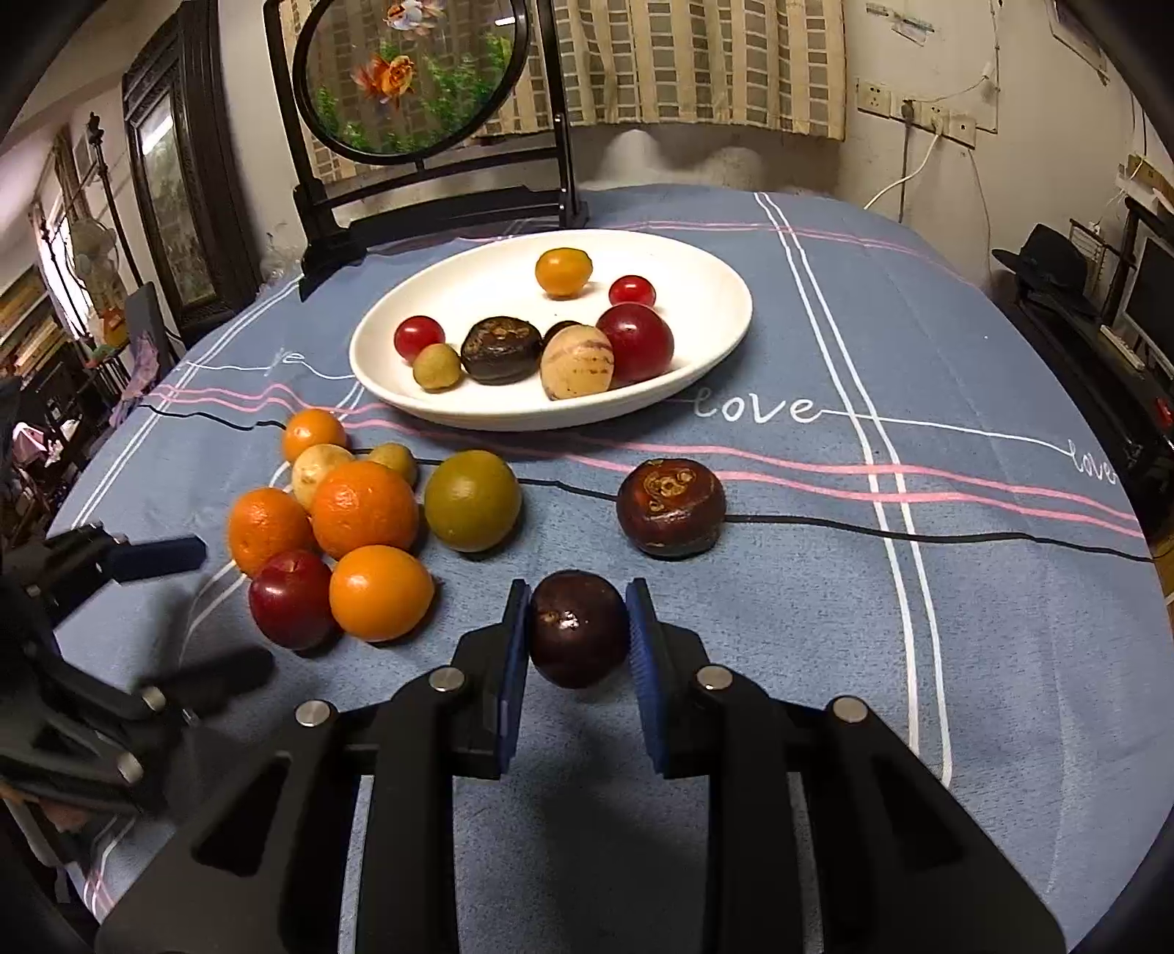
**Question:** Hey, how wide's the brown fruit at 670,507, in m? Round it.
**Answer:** ~0.04 metres

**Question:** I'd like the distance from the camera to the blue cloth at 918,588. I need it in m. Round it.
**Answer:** ~0.13 metres

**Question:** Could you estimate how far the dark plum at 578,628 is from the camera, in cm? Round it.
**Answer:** ~10 centimetres

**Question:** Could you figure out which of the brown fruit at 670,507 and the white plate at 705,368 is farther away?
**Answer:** The white plate

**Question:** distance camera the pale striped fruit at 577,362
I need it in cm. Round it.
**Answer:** ~19 centimetres

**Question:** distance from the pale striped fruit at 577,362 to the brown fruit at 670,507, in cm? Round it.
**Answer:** ~8 centimetres

